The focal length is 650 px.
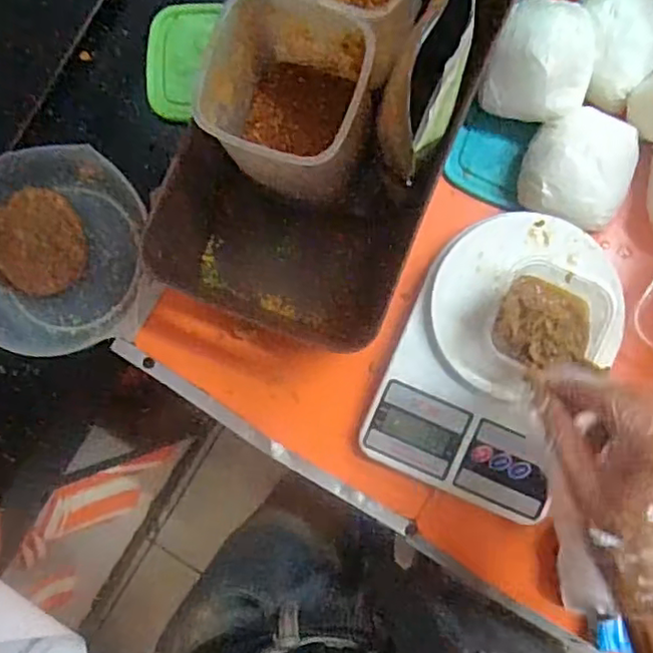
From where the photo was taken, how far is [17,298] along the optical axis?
0.525 metres

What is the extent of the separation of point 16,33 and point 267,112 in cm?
20.4

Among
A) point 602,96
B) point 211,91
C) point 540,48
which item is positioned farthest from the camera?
point 602,96

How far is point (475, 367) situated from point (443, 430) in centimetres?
5.5

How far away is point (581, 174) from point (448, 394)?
186 millimetres

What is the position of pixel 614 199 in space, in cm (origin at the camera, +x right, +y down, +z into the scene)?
(21.4, -9.4, 48.4)

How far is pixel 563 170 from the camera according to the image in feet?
1.533

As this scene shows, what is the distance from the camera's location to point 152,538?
132.2cm

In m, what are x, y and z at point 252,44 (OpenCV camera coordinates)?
(-0.048, -0.183, 0.432)

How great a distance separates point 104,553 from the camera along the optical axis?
1224 mm

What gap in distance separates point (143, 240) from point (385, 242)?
192 millimetres

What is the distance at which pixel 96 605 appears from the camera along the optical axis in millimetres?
1262

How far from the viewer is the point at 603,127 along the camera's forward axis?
1.562 ft

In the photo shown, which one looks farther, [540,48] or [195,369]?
[195,369]

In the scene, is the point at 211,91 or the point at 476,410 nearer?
the point at 211,91

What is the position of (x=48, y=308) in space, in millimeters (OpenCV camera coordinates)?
(-220, -14, 525)

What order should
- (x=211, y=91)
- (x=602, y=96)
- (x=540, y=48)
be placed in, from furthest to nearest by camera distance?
(x=602, y=96) → (x=540, y=48) → (x=211, y=91)

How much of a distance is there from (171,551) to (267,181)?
106.8 centimetres

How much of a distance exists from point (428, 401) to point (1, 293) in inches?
13.57

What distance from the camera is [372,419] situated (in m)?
0.499

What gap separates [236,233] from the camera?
20.93 inches

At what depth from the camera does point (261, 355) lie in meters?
0.524
